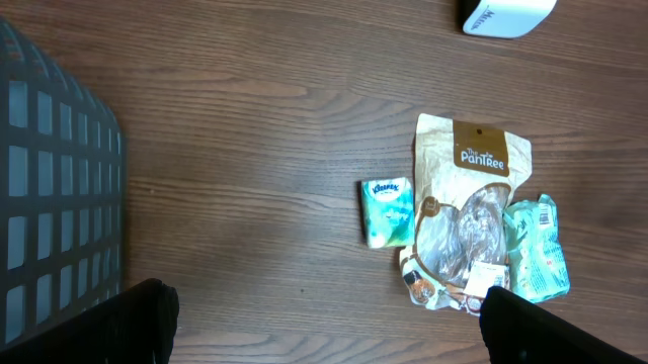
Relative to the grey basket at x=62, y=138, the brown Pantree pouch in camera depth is farther.
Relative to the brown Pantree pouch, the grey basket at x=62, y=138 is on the left in the image.
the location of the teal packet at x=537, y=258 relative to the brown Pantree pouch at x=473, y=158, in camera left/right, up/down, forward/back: 8 centimeters to the right, 12 centimeters down and 1 centimeter forward
